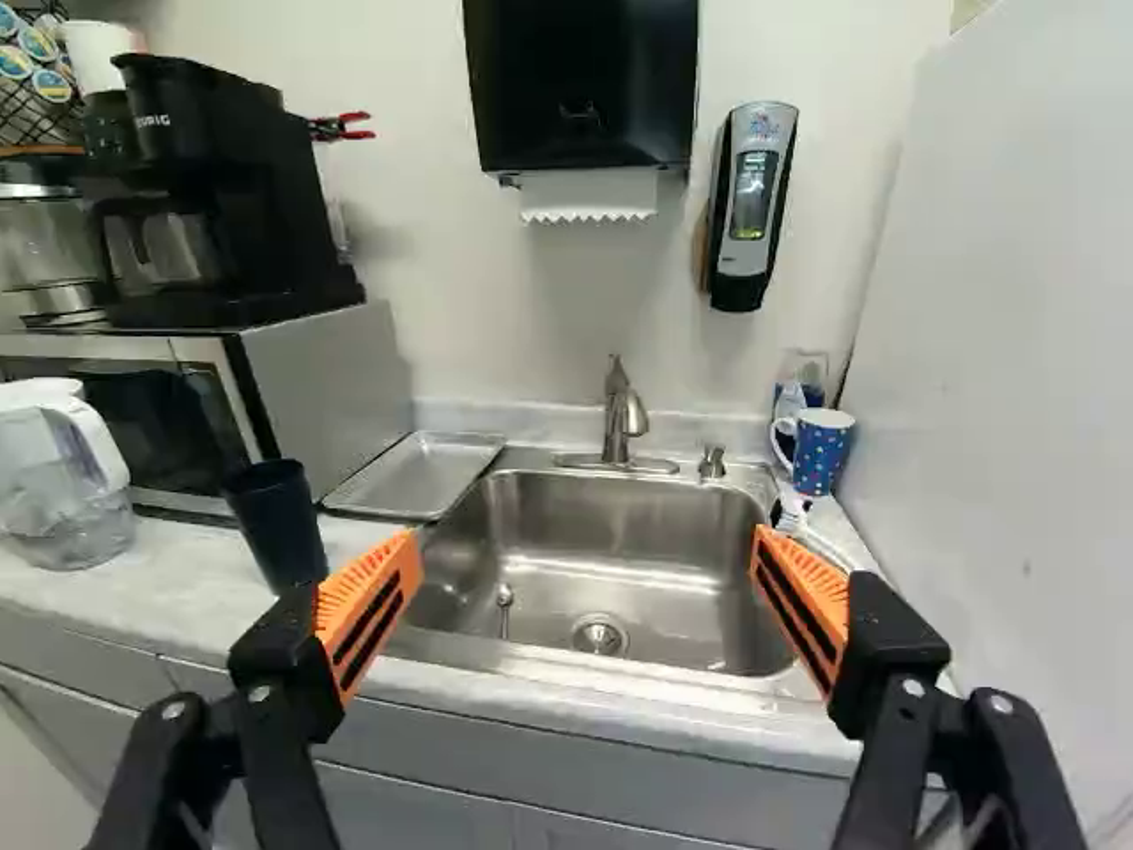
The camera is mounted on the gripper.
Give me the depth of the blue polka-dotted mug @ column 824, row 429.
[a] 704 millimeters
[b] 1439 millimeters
a
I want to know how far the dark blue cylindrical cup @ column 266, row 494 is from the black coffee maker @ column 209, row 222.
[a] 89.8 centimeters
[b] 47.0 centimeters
b
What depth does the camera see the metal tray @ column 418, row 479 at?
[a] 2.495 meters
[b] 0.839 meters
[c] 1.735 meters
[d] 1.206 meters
b
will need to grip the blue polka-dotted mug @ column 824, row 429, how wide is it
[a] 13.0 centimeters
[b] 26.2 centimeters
a
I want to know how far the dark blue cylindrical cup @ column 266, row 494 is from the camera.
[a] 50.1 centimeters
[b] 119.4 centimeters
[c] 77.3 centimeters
a
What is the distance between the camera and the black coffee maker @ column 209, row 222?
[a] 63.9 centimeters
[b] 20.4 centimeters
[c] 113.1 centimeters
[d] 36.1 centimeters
a
